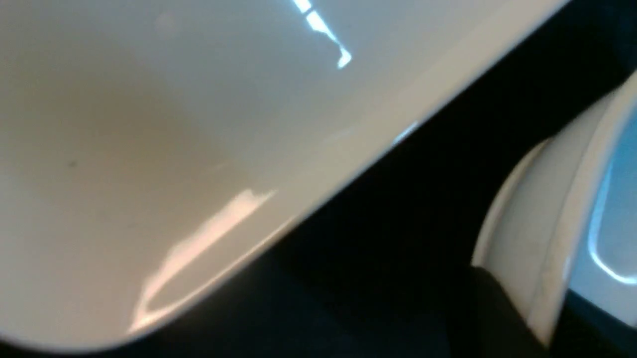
The distance from the camera to the spot at x=328, y=319 is 15.1 cm.
Measured from the camera, the spot at x=38, y=67 is 10.7 cm away.
The distance from the camera to the spot at x=310, y=54 is 12.0 cm.
The spot at x=286, y=63 appears at a camera distance of 11.8 cm.
The spot at x=207, y=84 is at a depth of 11.6 cm.
The distance from the camera to the spot at x=181, y=218 is 12.3 cm.
